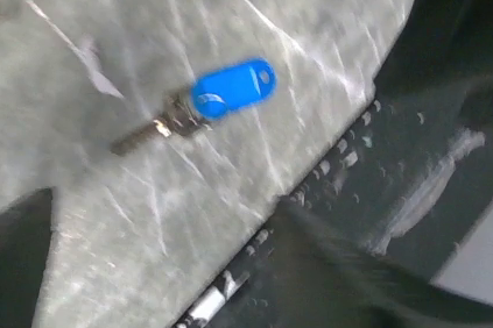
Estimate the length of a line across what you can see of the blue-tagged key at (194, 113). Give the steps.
Physical size ≈ 2.1 cm
Opposite edges: (183, 90), (201, 128)
Size in pixels = √((201 − 183)² + (128 − 90)²) = 42 px
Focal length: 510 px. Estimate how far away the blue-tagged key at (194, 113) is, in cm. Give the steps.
Depth = focal length × physical size / size in pixels = 510 × 2.1 / 42 = 25.5 cm
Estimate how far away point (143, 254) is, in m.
0.254
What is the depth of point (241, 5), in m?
0.257
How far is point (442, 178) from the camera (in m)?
0.311
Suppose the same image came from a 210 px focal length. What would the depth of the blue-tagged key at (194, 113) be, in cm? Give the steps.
Depth = focal length × physical size / size in pixels = 210 × 2.1 / 42 = 10.5 cm
